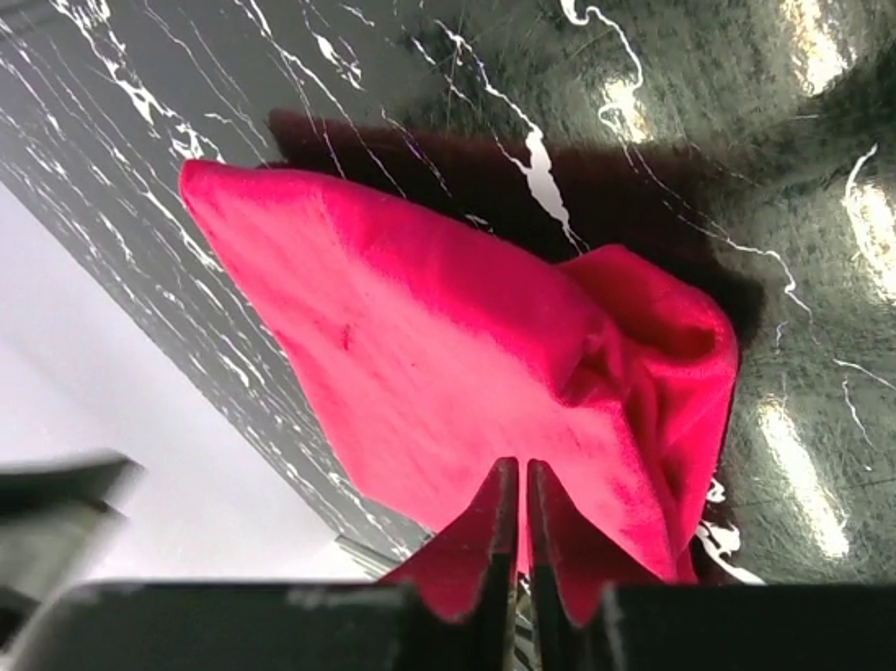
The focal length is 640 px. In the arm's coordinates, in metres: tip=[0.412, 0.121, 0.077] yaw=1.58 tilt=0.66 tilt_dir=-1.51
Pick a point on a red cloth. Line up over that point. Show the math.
Red cloth: at (448, 353)
Going straight down, the gripper lands at: (595, 389)
Error right in the picture ≈ -0.053 m
Error up in the picture ≈ -0.022 m (as if seen from straight overhead; perspective puts the point's pixel above the landing spot)
Picture right, in the arm's axes = (cos(yaw), sin(yaw)) = (cos(1.58), sin(1.58)) = (-0.009, 1.000)
Picture up, in the arm's axes = (-sin(yaw), cos(yaw)) = (-1.000, -0.009)
Move = error right × picture right + error up × picture up = -0.053 × (-0.009, 1.000) + (-0.022) × (-1.000, -0.009) = (0.022, -0.053) m
Target = tip + move = (0.412, 0.121) + (0.022, -0.053) = (0.434, 0.068) m
Length of the move = √(0.022² + (-0.053)²) = 0.057 m
Lined up already (within 0.02 m)? 0.057 ≥ 0.02, so no
